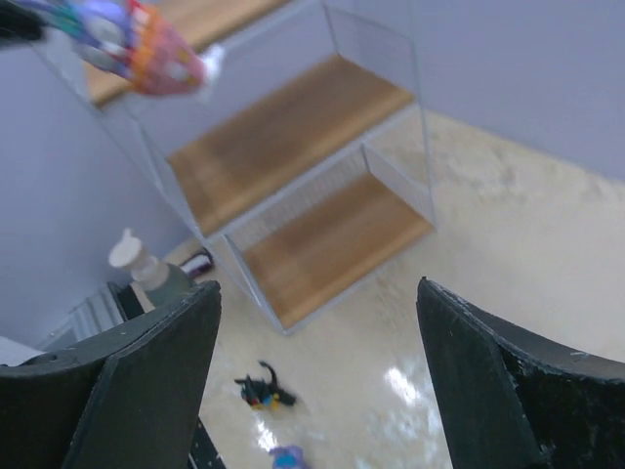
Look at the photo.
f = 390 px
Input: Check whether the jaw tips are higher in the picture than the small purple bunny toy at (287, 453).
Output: Yes
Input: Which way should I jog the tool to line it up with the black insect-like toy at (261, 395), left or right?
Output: Left
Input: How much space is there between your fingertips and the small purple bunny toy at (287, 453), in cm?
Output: 36.6 cm
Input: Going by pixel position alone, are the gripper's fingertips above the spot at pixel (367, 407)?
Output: Yes
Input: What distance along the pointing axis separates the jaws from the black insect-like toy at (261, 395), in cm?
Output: 8.2 cm
